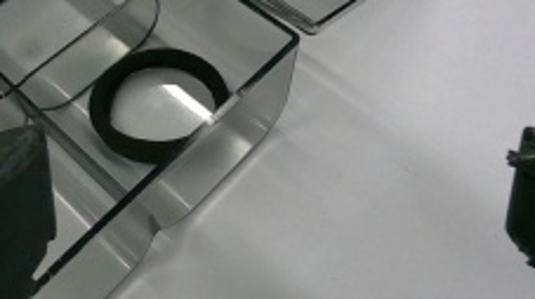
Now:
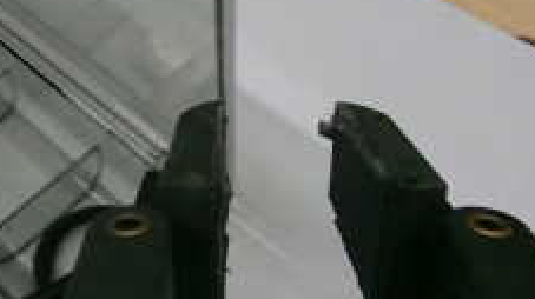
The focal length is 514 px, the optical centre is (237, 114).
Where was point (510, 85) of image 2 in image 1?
out of view
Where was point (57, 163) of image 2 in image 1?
[108, 15]
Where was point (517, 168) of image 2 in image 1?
out of view
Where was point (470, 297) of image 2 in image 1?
on the gripper
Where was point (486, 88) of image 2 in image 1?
out of view
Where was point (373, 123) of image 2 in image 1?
on the gripper
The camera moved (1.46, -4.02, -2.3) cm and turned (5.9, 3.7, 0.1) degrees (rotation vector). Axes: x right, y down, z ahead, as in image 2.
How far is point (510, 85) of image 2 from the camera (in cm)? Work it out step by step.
Match in image 1: out of view, so can't triangulate
Depth by eye ≈ 26.7 cm
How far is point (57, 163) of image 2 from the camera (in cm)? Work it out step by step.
Match in image 1: (108, 15)
Lens distortion: small
With the camera's turn undone = (108, 15) rotated by (-5.9, -3.7, -0.1) degrees = (74, 68)
Parallax in y = 68 - 163 = -95 px
Pixels from centre = 68 - 114 = -46 px
Depth = (focal length × move down - pixels from centre × move ahead) / parallax = (514 × (-4.02) - (-46) × (-2.3)) / (-95) = (-2066.28 - 105.8) / (-95) = -2172.08 / (-95) = 22.9 cm
